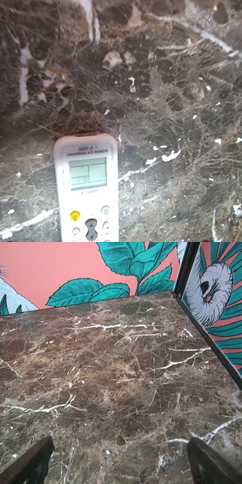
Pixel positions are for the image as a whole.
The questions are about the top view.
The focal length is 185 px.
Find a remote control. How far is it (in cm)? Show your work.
Position in the image: (88, 214)
Edges: (59, 216), (118, 211)
Apparent span = √((118 - 59)² + (216 - 211)²) = 59 px
True span ≈ 4.9 cm
Depth = focal length × true span / apparent span = 185 × 4.9 / 59 = 15.4 cm
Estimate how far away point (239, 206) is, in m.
0.225
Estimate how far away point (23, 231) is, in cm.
16.4
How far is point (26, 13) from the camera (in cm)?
13.2
